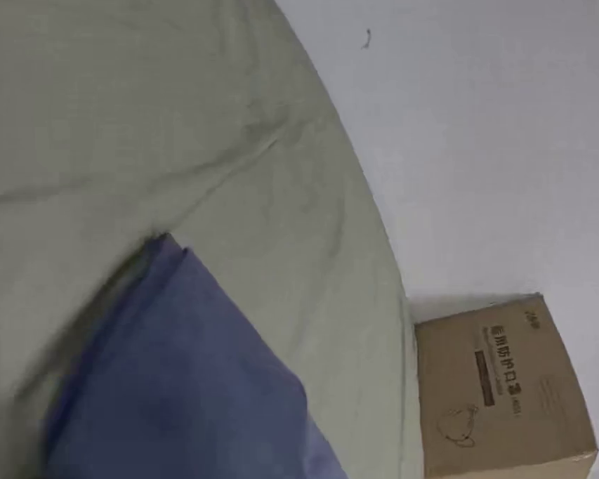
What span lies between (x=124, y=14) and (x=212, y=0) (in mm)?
219

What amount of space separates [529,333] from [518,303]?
0.502 feet

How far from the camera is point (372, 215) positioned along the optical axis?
3.149 ft

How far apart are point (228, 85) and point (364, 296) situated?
336mm

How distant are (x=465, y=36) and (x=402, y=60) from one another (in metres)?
0.188

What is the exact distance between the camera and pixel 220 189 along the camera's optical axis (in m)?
0.227

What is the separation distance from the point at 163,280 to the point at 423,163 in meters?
1.087

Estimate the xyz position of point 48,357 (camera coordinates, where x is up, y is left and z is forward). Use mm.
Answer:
(-30, 67, 89)

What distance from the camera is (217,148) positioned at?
0.805ft

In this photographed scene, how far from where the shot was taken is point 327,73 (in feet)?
3.354

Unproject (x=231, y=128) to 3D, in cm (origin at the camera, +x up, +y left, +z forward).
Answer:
(7.9, 4.5, 27.9)

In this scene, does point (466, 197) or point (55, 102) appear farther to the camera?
point (466, 197)

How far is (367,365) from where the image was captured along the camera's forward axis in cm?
46.1

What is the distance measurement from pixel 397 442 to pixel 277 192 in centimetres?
44.4

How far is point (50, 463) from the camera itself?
7.5 centimetres

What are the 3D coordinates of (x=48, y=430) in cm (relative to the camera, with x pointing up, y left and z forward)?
(-4.8, 6.4, 8.0)

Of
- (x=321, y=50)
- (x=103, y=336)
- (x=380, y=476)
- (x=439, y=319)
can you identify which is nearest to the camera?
(x=103, y=336)

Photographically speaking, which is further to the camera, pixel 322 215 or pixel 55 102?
pixel 322 215

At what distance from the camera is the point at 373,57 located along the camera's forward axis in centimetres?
99.1

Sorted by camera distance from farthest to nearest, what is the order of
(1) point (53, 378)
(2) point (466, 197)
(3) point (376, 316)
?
(2) point (466, 197)
(3) point (376, 316)
(1) point (53, 378)

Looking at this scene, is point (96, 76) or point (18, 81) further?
point (96, 76)

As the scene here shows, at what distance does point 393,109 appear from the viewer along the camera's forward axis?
41.54 inches

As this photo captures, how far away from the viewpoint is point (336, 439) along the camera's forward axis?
0.952 feet
